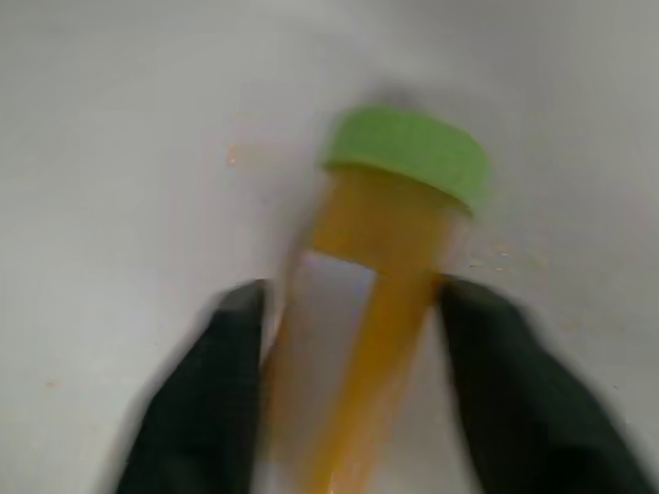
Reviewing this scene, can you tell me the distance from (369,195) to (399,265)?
0.014m

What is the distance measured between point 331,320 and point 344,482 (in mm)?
30

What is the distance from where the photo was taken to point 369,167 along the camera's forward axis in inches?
3.58

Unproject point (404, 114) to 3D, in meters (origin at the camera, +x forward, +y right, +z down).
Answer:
(0.095, 0.015, -0.026)

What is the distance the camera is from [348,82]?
0.411ft

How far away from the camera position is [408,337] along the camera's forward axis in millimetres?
92

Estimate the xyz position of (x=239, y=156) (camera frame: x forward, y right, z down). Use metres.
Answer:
(0.128, -0.024, -0.024)

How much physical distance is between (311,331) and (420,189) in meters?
0.033

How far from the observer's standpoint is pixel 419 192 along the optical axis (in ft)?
0.292

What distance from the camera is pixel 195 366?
0.069 m

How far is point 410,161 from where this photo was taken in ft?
0.290

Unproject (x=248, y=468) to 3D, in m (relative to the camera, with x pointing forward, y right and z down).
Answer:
(0.069, -0.012, 0.032)

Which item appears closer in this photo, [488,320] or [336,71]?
[488,320]

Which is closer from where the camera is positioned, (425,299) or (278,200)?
(425,299)

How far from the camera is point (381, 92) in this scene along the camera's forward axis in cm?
12.3

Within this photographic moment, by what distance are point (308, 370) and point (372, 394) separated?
1.3 cm

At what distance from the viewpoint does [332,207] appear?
0.095 meters

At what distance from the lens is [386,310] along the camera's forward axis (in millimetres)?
89

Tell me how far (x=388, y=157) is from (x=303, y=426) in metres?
0.052

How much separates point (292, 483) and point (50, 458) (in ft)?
0.246

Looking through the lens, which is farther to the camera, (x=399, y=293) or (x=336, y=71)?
(x=336, y=71)
